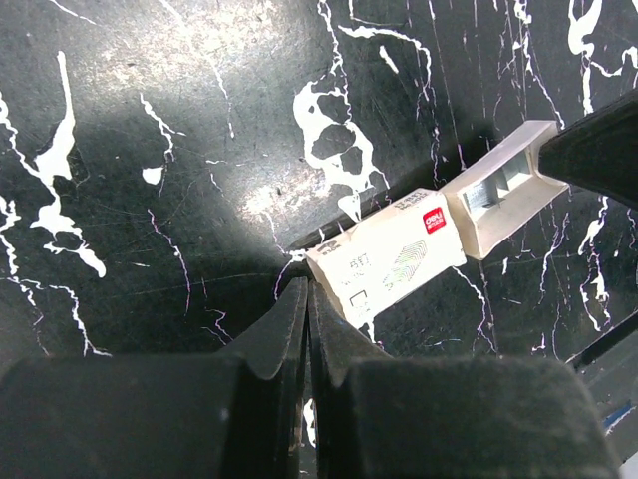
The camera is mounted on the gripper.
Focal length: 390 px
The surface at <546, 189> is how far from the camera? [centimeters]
16.1 cm
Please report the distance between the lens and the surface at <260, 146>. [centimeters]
13.1 cm
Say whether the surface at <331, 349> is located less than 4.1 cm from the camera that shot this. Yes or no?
no
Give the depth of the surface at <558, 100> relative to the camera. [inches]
6.9 in
